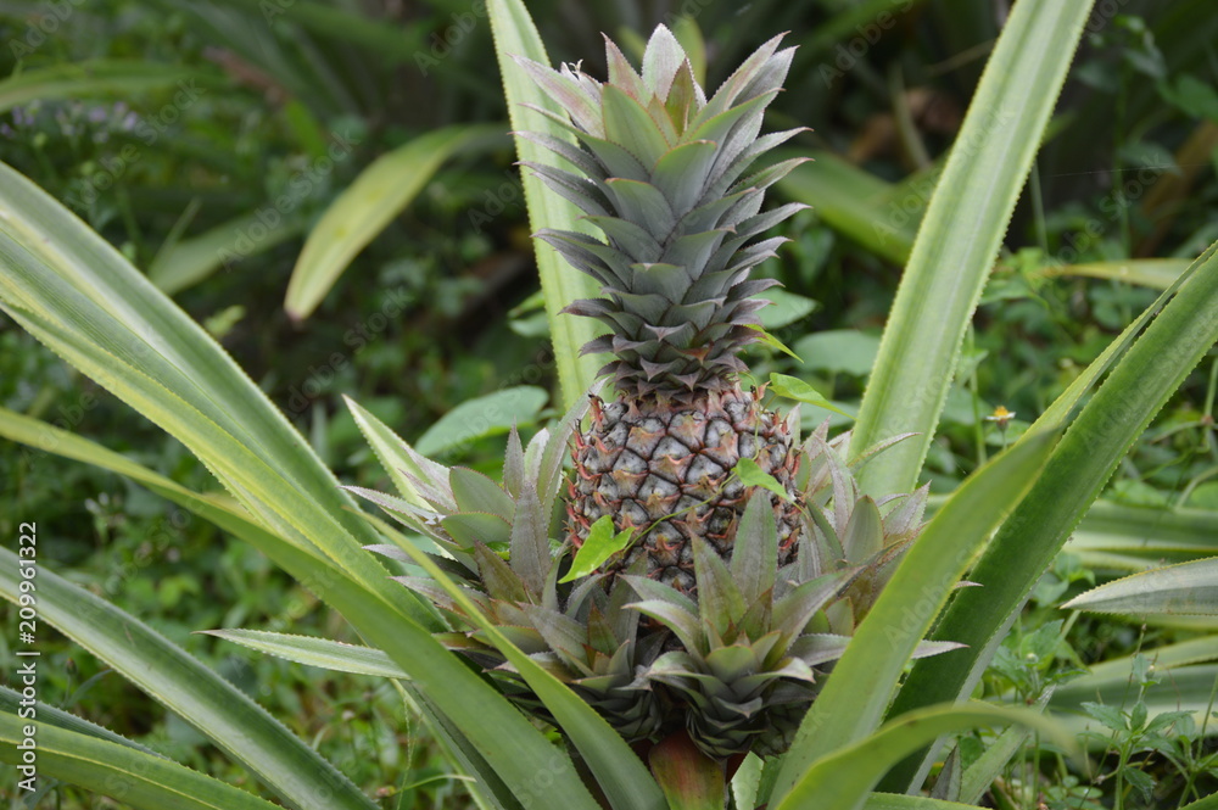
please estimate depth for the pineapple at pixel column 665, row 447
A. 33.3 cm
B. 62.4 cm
B
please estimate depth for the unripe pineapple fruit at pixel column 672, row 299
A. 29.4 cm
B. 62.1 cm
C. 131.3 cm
B
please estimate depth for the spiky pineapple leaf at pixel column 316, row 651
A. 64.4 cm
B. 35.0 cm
A
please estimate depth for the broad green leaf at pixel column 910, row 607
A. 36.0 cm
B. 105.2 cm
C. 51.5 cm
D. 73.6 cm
C
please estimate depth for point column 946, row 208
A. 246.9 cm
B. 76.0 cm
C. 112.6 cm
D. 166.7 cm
B
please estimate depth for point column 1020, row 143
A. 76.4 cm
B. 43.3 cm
A
